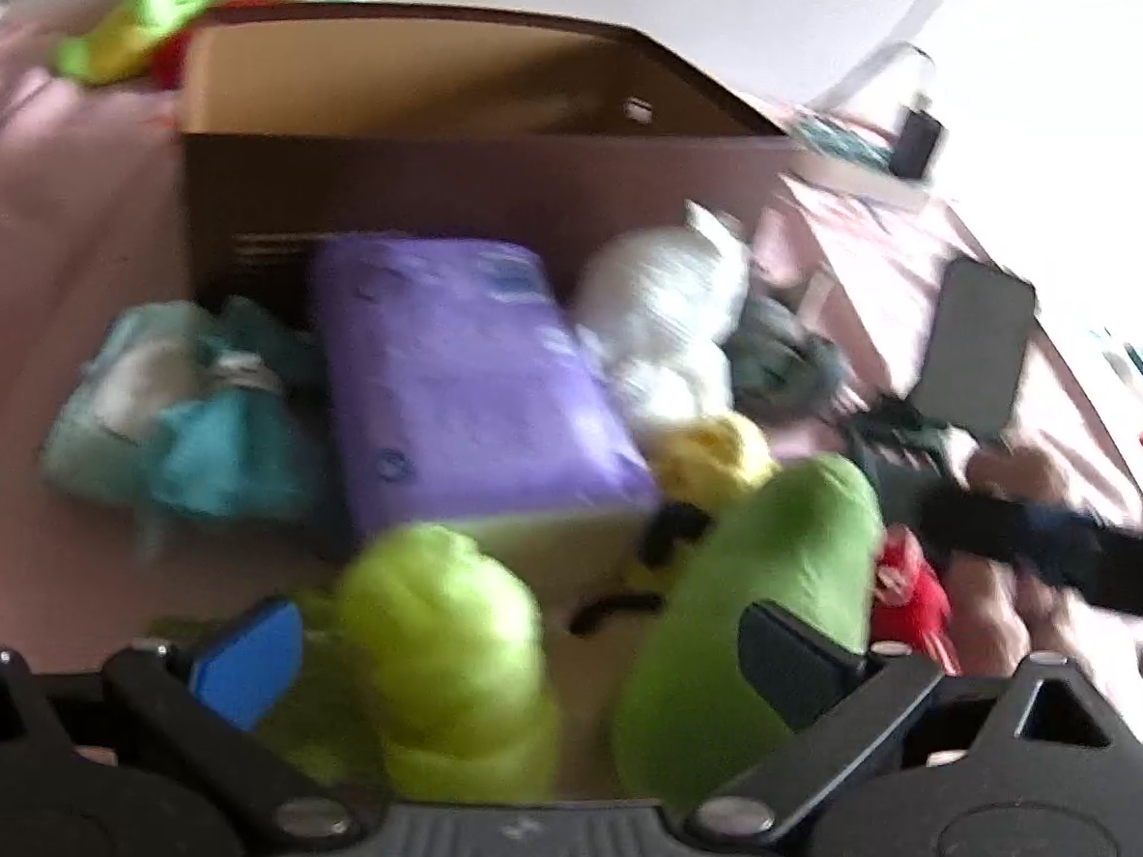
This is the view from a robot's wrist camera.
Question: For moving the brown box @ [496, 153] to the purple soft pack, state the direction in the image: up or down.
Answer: down

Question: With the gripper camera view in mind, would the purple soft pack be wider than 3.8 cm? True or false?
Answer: True

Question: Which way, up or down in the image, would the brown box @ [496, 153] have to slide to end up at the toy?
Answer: down

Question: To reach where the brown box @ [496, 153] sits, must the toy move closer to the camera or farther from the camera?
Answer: farther

